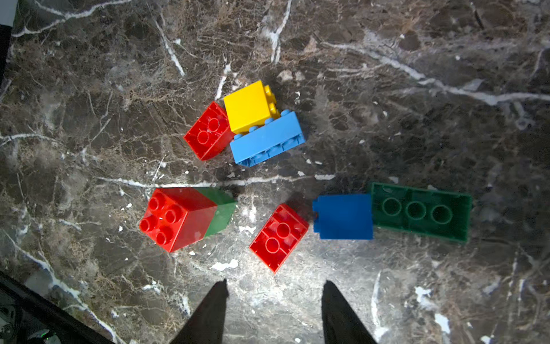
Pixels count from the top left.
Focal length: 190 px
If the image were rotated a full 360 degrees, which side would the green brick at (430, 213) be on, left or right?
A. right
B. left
A.
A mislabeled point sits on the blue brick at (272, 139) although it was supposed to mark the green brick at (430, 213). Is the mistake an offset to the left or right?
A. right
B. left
B.
